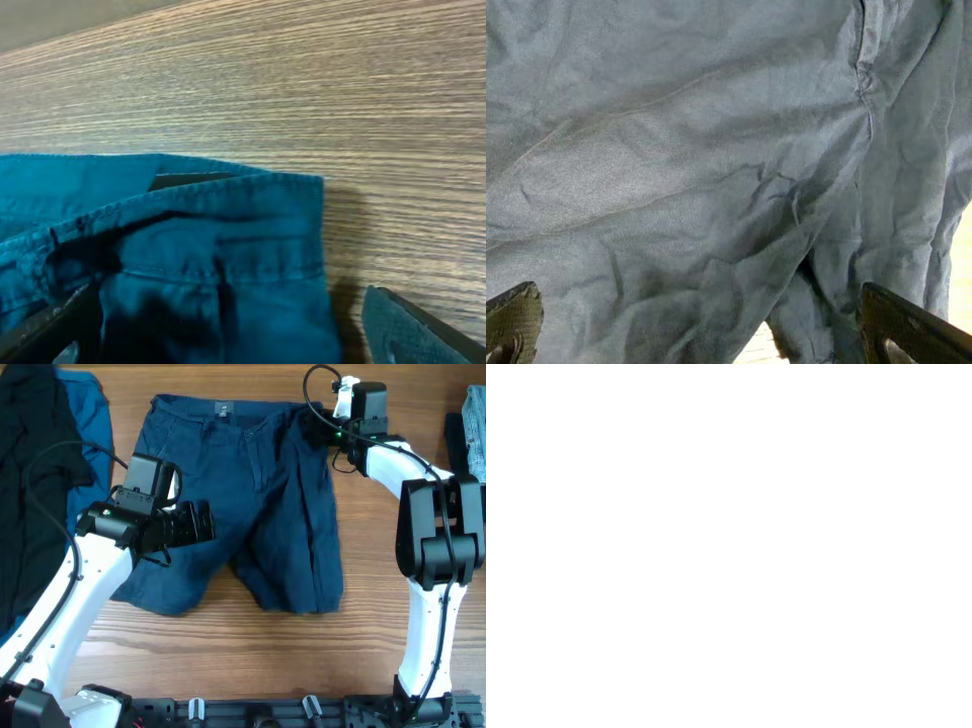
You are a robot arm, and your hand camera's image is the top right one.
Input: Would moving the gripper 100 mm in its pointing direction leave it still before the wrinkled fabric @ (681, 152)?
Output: yes
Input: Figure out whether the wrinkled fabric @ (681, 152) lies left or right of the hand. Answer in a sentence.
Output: The side of the gripper that the wrinkled fabric @ (681, 152) is on is the left.
